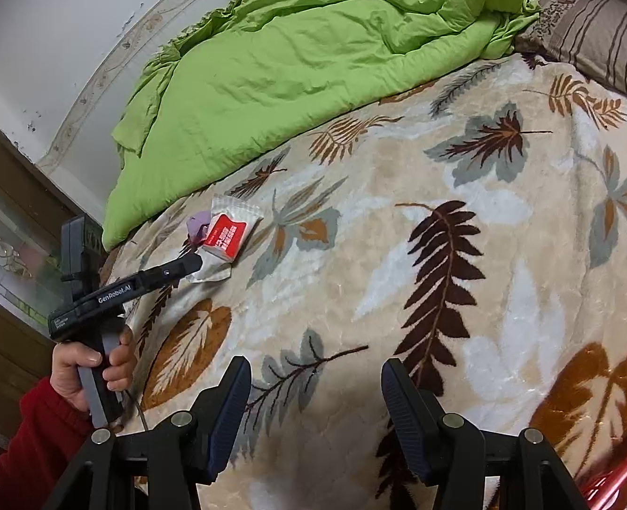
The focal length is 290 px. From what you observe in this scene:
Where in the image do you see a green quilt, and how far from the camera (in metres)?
(296,57), 0.517 metres

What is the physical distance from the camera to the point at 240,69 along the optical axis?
1.801ft

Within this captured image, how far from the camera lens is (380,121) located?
360 mm

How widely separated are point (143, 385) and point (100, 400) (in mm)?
71

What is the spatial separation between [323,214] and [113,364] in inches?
10.67

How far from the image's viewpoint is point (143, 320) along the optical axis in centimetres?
37.5

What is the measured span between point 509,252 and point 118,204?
0.872m

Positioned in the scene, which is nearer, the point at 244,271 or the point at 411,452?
the point at 411,452

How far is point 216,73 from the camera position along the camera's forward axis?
1.850 ft

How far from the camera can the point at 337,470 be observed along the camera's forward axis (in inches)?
5.49

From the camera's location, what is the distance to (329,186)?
337 millimetres

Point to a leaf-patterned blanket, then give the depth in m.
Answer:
[414, 292], 0.187 m

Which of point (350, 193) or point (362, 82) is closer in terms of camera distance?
point (350, 193)

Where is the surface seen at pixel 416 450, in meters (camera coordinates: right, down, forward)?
(0.030, 0.055, 0.065)

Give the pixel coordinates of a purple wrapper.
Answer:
(198, 225)

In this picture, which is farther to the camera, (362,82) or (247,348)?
(362,82)

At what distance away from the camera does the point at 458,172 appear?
24.1 cm

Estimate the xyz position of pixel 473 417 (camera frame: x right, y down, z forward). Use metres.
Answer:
(0.087, 0.084, 0.119)

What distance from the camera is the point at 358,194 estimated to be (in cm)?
29.1

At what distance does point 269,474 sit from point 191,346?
171mm
